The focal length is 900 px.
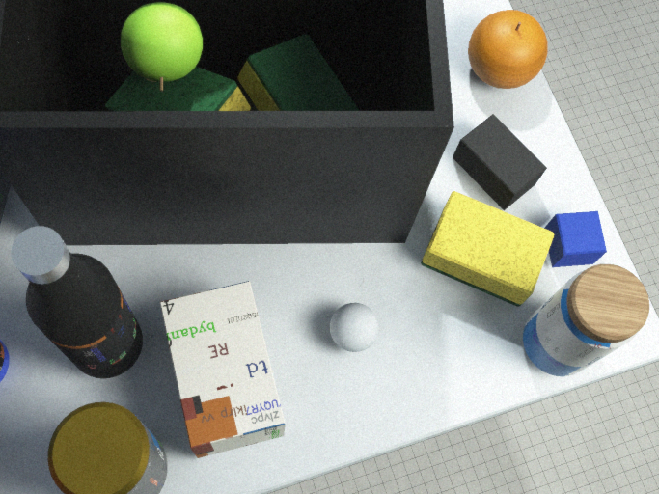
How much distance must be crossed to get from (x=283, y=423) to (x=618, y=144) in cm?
142.5

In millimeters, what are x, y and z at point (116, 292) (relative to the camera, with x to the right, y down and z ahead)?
(-144, 31, 607)

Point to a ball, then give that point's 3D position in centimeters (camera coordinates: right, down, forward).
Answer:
[354,327], at (2.0, 6.3, 70.9)

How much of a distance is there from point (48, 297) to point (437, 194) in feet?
1.213

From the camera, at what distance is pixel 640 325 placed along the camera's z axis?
2.069 feet

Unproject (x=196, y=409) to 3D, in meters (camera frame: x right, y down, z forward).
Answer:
(-0.096, 0.118, 0.651)

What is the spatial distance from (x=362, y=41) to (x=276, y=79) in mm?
123

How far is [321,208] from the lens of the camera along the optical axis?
0.696 metres

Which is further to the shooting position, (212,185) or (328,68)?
(328,68)

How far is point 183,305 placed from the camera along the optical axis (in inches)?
26.59

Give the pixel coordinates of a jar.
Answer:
[586,319]

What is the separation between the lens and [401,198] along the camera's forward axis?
680 millimetres

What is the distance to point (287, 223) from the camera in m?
0.723

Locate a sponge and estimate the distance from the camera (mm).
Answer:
(487, 249), 738 mm

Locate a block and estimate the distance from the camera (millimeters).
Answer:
[576,239], 749 millimeters

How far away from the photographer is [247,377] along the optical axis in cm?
66.0

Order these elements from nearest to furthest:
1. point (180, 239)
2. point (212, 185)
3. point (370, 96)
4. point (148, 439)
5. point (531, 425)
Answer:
1. point (148, 439)
2. point (212, 185)
3. point (180, 239)
4. point (370, 96)
5. point (531, 425)

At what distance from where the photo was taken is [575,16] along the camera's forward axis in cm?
197.8

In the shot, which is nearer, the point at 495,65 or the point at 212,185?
the point at 212,185

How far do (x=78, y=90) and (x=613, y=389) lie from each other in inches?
49.23

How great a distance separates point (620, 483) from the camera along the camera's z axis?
165.2cm
